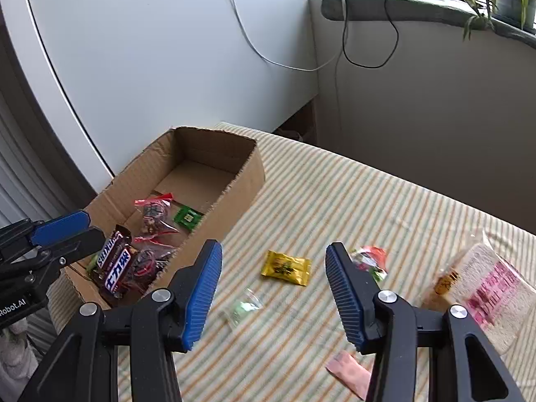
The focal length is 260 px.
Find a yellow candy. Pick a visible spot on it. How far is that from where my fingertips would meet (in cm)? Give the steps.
Where the fingertips would meet: pixel (273, 252), depth: about 12.9 cm
Yellow candy: pixel (286, 267), depth: about 23.4 cm
Forward = object depth - fingertip depth = 23.4 - 12.9 = 10.5 cm
Right of the fingertips: about 1.4 cm
Down from the fingertips: about 4.6 cm
Distance = sqrt(forward^2 + right^2 + down^2) = sqrt(10.5^2 + 1.4^2 + 4.6^2) = 11.5 cm
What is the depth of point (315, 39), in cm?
62.4
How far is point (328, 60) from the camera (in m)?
0.641
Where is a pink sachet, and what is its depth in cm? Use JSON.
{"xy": [350, 372], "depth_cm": 15.8}
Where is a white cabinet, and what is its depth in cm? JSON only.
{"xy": [171, 45], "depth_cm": 34.6}
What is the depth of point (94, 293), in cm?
21.3
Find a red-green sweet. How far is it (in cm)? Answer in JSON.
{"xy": [369, 258], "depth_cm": 21.6}
